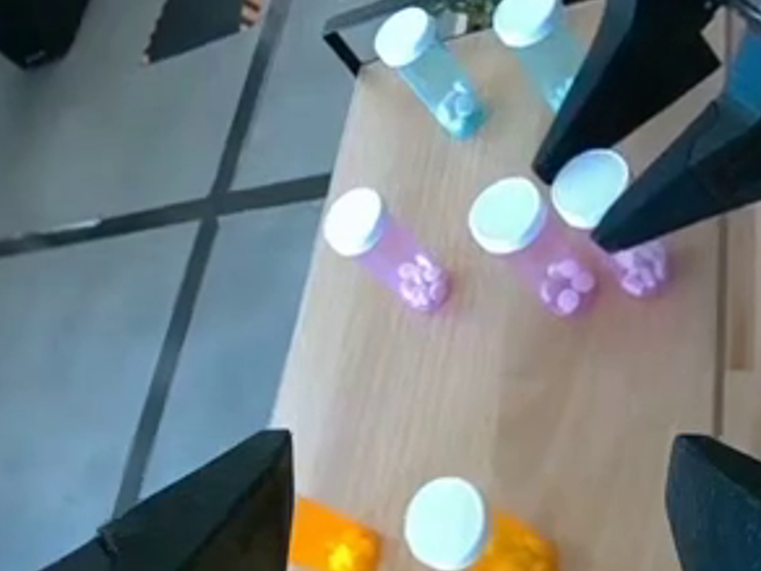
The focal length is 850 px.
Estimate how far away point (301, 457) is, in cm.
36.7
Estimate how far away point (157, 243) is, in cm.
231.2
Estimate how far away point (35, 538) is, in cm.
201.6
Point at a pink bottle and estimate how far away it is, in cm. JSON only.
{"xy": [366, 233], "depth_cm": 32.3}
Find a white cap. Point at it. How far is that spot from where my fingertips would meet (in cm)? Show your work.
Where the fingertips would meet: at (498, 476), depth ≈ 11.0 cm
White cap: at (446, 517), depth ≈ 24.6 cm
Forward = object depth - fingertip depth = 24.6 - 11.0 = 13.6 cm
Right of the fingertips ≈ -0.2 cm
Down from the fingertips ≈ 3.6 cm
Straight-line distance = √(forward² + right² + down²) = √(13.6² + (-0.2)² + 3.6²) = 14.1 cm
